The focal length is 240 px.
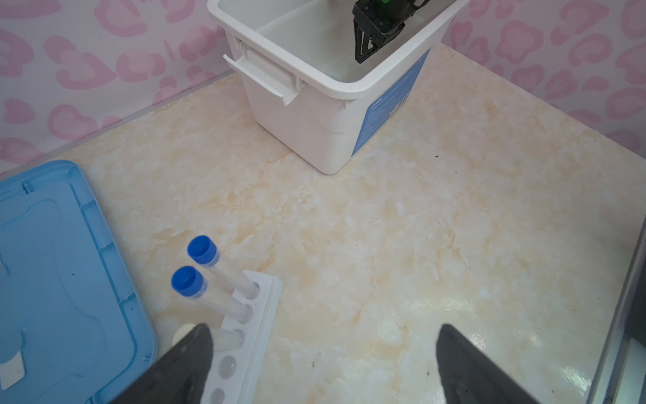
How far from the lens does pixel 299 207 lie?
1.195 ft

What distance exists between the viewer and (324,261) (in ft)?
1.08

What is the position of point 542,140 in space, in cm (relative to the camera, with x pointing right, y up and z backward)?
(42.5, 11.2, -47.1)

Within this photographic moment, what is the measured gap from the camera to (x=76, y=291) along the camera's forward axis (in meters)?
0.28

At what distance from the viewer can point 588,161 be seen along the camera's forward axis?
1.487ft

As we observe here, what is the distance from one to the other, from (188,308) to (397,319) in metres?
0.26

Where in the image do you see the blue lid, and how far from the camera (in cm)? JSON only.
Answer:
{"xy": [59, 264], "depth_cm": 29.6}

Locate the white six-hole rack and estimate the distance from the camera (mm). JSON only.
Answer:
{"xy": [263, 309], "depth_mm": 251}

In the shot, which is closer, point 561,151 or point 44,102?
point 44,102

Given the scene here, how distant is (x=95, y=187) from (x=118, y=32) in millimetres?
227

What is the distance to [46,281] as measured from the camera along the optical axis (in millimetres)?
286

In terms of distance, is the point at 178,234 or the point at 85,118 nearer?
the point at 178,234

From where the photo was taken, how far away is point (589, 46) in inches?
19.19

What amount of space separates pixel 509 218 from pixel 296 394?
0.38 metres

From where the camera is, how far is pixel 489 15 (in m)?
0.57

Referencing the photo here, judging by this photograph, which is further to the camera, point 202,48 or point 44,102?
point 202,48

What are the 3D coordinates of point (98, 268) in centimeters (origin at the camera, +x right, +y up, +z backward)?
(-27.6, -7.6, -29.7)

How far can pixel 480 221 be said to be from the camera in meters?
0.38

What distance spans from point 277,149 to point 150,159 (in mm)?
200
